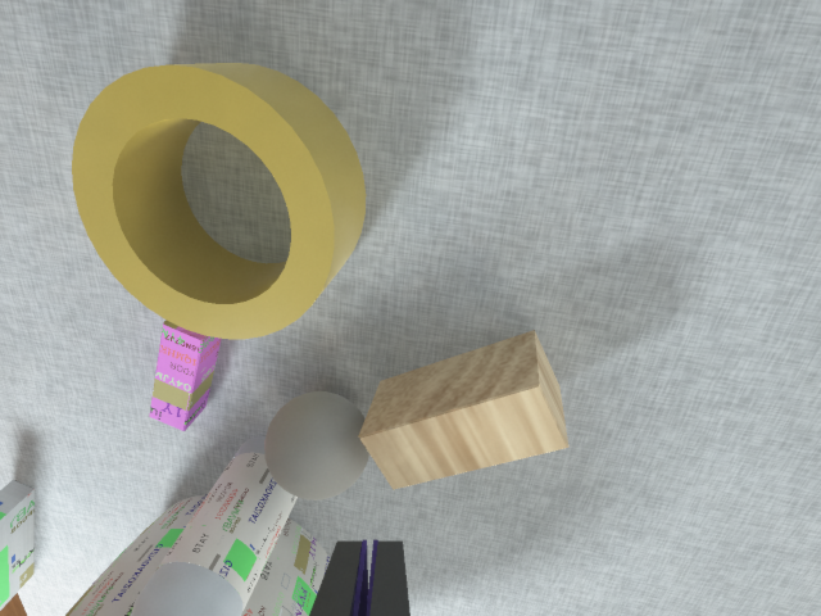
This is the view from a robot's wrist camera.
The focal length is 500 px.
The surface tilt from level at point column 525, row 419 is 0 degrees.
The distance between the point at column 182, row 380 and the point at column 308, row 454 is 8.6 cm.
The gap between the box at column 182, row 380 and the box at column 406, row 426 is 9.3 cm.
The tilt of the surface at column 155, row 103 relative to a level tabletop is 0 degrees.
